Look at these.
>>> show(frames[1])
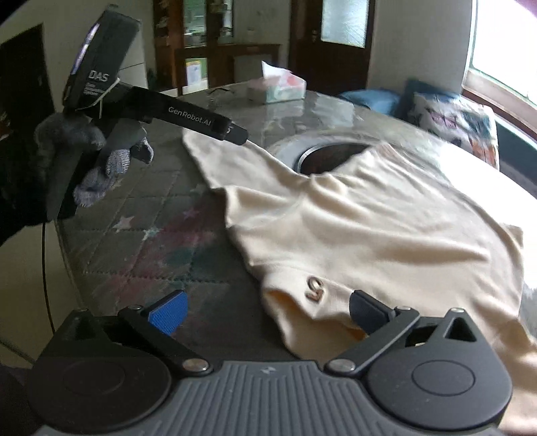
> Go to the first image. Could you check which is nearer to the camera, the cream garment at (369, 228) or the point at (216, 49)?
the cream garment at (369, 228)
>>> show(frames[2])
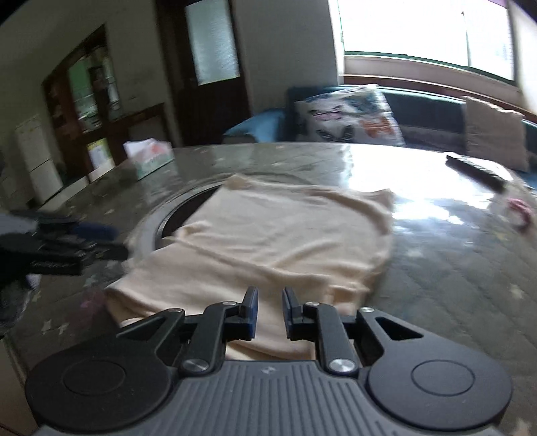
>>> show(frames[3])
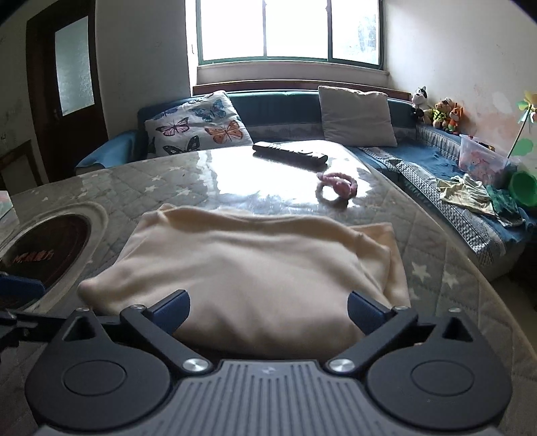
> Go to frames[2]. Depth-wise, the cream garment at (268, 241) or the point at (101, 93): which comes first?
the cream garment at (268, 241)
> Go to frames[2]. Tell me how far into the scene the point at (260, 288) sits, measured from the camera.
0.7 ft
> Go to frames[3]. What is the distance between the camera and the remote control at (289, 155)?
1.6 ft
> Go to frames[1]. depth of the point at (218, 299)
0.6 ft
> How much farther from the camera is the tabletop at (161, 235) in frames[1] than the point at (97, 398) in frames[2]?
0.6 ft
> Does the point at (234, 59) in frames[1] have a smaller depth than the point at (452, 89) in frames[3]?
nope
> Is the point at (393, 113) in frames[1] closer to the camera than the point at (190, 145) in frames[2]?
yep
